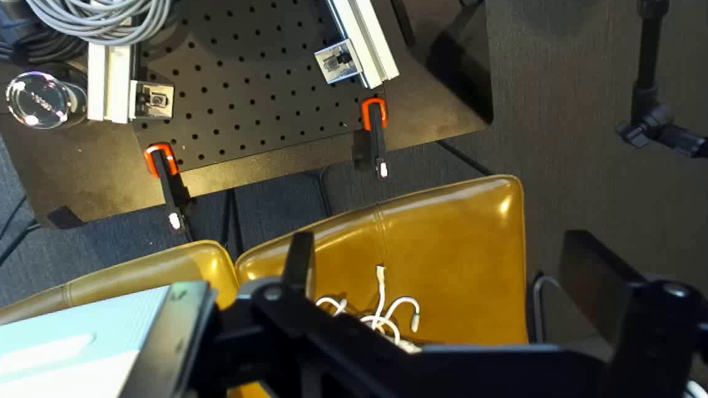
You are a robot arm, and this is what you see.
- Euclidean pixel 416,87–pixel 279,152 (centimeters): 20.1
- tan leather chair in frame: YES
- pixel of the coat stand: Not in view
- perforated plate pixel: 235,94
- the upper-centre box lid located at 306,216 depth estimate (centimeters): Not found
